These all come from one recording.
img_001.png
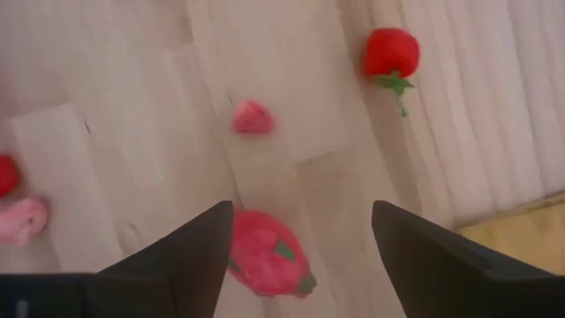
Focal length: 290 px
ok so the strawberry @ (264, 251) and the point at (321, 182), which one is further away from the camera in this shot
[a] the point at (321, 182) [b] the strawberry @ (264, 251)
a
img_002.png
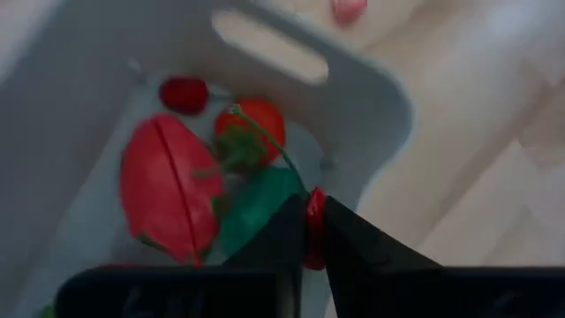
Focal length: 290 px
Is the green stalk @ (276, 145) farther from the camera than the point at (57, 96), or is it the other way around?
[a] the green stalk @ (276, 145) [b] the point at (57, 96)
a
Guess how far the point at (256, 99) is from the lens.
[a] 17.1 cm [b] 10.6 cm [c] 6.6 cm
a
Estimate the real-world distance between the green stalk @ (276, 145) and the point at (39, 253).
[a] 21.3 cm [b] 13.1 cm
b
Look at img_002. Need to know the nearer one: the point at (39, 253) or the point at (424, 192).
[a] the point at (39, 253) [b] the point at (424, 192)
a
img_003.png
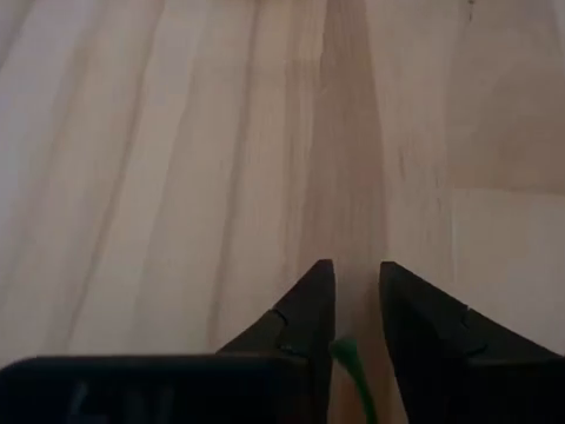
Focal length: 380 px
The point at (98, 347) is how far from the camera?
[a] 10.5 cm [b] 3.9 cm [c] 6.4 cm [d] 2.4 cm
a
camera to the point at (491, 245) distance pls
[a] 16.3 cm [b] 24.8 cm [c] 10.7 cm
c
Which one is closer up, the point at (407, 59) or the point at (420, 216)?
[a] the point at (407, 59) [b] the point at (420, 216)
b
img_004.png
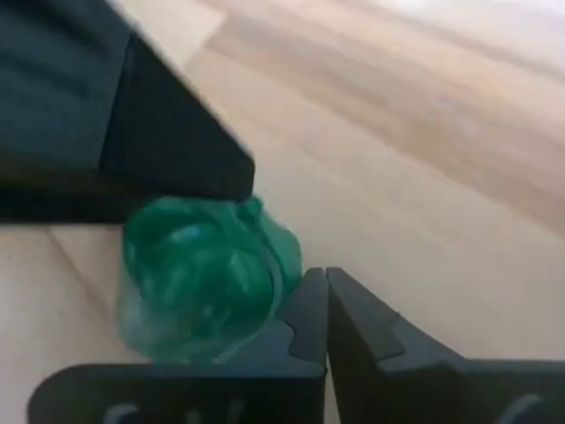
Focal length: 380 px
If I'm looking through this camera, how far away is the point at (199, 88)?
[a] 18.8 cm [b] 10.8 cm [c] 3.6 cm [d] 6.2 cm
a
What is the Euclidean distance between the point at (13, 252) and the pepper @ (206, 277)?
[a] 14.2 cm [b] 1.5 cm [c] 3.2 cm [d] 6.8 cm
a
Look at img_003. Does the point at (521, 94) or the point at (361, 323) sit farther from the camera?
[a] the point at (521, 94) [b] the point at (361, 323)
a
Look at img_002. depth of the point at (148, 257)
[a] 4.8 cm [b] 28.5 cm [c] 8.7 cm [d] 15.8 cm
d
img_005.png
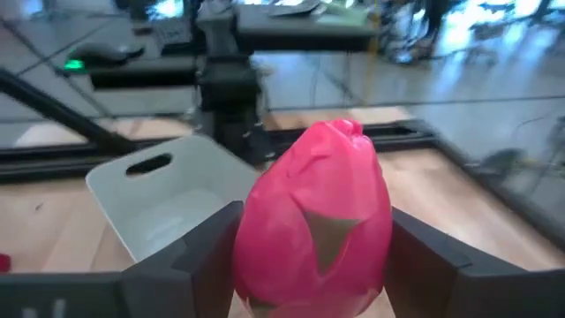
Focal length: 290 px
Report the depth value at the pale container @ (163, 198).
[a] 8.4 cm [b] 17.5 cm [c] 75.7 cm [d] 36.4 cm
d
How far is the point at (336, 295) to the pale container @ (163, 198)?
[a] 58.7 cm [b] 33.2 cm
b
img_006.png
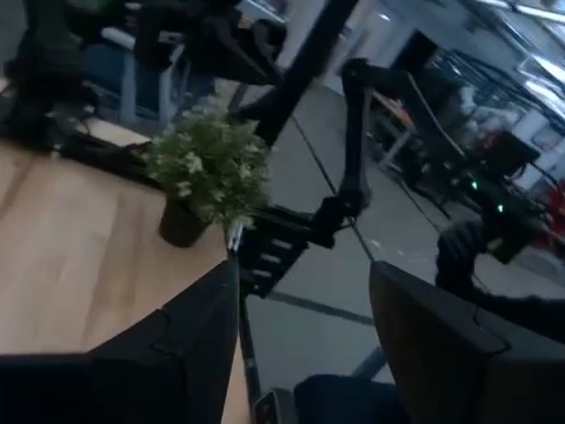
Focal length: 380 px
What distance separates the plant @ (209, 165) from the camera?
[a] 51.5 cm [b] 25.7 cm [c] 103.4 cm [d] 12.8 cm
a
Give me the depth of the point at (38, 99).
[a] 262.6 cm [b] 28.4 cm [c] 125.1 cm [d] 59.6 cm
d
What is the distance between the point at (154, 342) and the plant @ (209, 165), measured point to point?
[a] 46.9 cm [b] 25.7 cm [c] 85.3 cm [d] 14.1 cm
a
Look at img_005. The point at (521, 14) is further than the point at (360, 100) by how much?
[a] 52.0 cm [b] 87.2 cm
b
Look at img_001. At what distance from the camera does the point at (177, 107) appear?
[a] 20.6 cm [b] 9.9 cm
a
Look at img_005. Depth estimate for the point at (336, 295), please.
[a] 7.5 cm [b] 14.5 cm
a
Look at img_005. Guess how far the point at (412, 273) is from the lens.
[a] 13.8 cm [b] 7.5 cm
b
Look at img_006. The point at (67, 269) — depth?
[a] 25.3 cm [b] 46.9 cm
b
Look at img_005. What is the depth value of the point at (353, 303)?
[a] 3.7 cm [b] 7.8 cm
b
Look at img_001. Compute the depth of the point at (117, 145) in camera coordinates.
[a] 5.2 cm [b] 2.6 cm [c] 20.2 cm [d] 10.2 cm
c
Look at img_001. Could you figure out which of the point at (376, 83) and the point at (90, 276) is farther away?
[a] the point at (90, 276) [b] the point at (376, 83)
b
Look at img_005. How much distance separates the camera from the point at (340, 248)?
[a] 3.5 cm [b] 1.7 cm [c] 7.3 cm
c
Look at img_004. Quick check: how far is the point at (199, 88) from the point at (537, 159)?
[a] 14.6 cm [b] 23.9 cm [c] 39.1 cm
a
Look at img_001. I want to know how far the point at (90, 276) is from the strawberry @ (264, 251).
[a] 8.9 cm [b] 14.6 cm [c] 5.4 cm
b
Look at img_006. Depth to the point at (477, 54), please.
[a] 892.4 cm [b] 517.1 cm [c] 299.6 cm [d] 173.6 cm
b
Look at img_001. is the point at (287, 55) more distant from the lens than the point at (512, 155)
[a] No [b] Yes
a
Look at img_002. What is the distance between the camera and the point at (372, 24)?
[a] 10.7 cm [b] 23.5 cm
b
